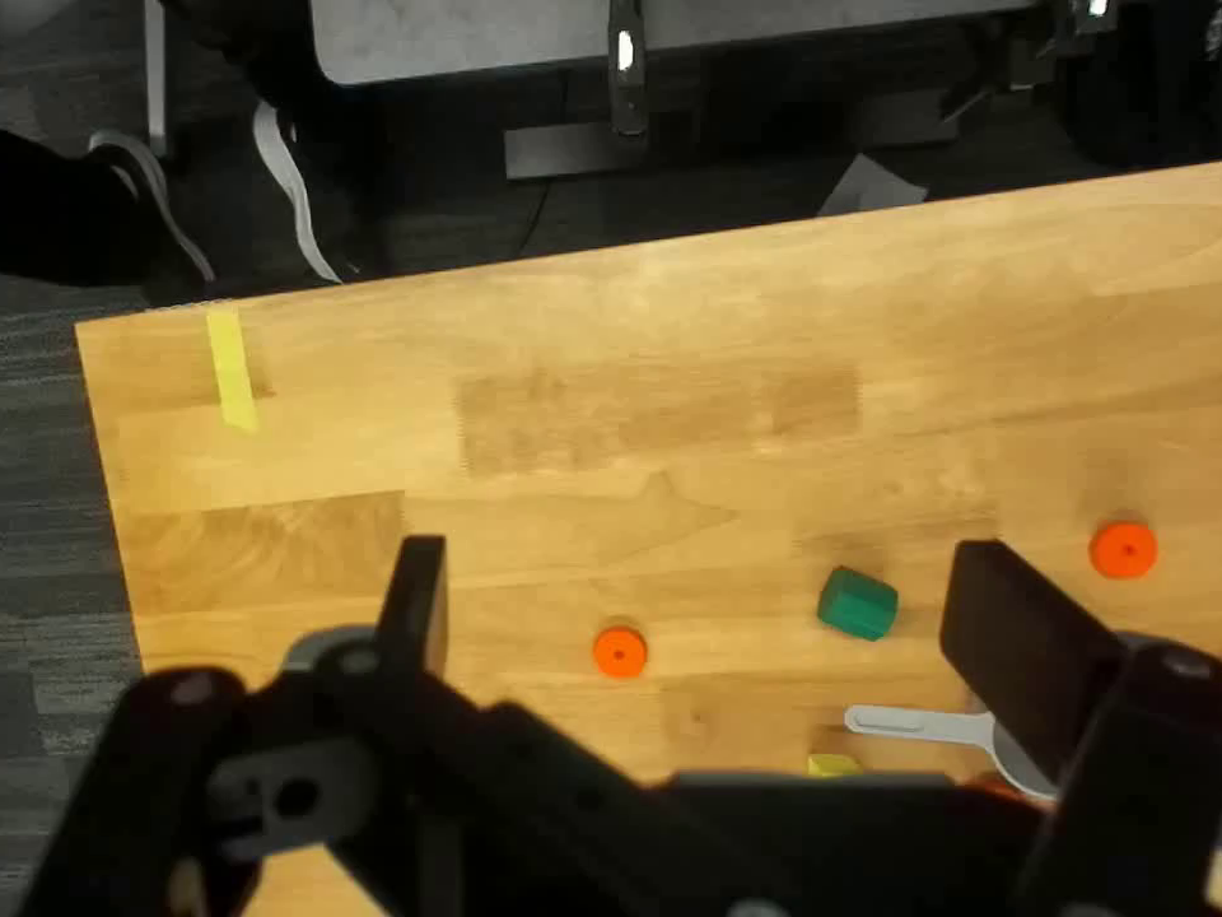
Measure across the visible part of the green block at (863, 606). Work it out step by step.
Real span ≈ 4.6 cm
Edges: (824, 591), (893, 619)
Span in pixels = √((893 - 824)² + (619 - 591)²) = 74 px
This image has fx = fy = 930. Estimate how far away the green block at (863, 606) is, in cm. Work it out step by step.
Distance from the camera = focal length · real span / span in pixels = 930 · 4.6 / 74 = 57.8 cm
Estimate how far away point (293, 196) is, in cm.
129.1
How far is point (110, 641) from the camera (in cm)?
158.1
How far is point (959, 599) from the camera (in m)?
0.157
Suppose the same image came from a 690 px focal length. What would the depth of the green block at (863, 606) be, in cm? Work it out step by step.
Distance from the camera = focal length · real span / span in pixels = 690 · 4.6 / 74 = 42.9 cm
